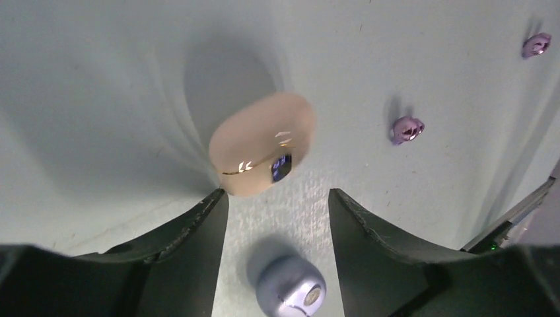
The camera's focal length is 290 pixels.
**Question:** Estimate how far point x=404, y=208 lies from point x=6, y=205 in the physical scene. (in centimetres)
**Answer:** 29.3 cm

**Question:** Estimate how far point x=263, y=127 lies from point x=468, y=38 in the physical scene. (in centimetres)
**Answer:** 19.7 cm

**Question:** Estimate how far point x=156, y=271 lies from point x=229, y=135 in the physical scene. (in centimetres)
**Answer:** 6.7 cm

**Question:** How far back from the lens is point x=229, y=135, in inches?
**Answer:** 4.8 in

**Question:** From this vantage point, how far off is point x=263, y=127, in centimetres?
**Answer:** 12.3 cm

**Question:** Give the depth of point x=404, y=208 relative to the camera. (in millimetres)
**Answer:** 288 mm

